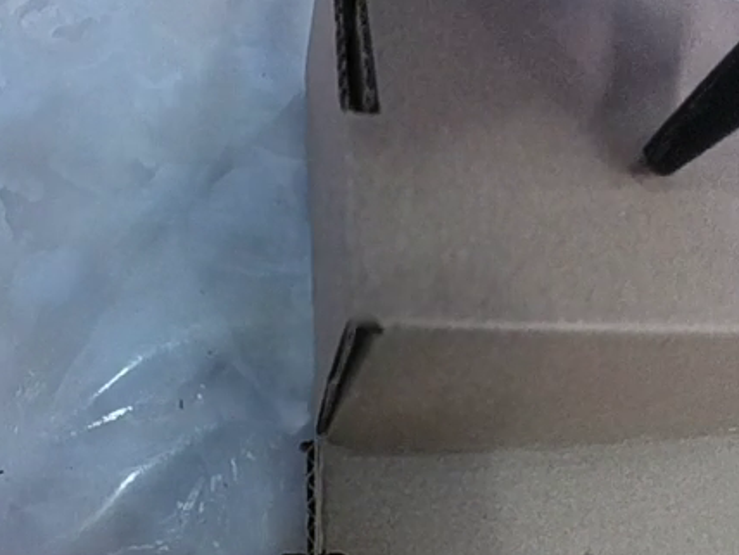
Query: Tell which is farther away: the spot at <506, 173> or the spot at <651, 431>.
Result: the spot at <651, 431>
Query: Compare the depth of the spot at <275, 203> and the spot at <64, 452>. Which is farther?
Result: the spot at <275, 203>
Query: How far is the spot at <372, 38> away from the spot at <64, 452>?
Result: 4.0 in
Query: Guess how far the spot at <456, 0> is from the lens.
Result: 3.7 in
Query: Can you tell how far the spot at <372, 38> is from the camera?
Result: 3.5 in
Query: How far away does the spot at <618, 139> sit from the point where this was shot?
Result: 3.4 in
